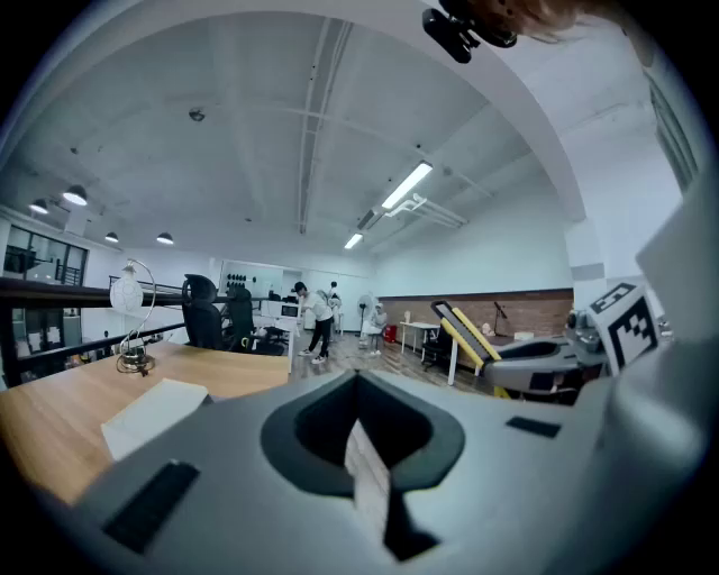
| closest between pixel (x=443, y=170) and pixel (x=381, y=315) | Pixel (x=443, y=170) |
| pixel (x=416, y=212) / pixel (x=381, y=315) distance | 8.1 ft |
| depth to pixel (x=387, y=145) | 6.7 ft |
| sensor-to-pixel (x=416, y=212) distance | 9.1 ft |
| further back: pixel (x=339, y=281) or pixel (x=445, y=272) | Pixel (x=339, y=281) |
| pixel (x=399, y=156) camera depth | 7.2 ft |
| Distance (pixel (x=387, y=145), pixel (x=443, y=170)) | 3.1 ft |
